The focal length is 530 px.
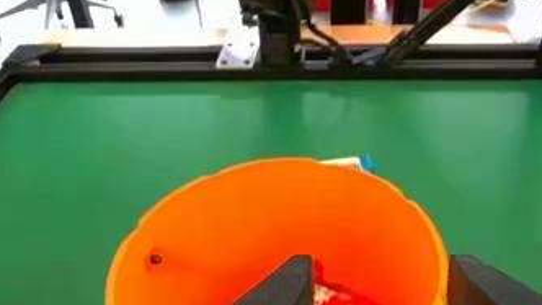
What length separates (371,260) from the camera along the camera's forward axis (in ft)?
1.140

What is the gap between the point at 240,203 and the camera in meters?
0.349

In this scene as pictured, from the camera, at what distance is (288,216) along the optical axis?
0.358 m

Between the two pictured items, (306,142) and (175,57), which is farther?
(175,57)

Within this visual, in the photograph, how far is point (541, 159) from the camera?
543 millimetres

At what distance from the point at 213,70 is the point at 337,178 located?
16.18 inches

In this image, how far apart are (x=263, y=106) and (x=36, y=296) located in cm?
33.2

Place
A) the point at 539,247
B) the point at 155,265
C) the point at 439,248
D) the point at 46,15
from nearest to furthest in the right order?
the point at 439,248
the point at 155,265
the point at 539,247
the point at 46,15

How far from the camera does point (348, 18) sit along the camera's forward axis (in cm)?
106.3

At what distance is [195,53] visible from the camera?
2.482ft

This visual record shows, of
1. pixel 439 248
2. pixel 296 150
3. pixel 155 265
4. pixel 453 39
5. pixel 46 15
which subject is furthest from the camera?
pixel 46 15

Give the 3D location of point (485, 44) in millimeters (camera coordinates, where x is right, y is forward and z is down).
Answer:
(297, 717, -149)

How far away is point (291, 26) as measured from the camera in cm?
68.1

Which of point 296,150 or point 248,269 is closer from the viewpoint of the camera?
point 248,269

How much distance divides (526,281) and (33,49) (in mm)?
703

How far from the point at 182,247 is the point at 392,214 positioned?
5.23 inches

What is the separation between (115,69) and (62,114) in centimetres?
10.0

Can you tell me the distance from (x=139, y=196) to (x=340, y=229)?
256 millimetres

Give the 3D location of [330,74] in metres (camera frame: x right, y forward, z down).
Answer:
(0.080, 0.699, -0.102)

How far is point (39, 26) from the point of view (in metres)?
2.951

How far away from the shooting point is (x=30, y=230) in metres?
0.510

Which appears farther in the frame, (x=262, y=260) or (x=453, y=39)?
(x=453, y=39)

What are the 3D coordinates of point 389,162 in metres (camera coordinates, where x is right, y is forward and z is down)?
(0.127, 0.556, 0.011)
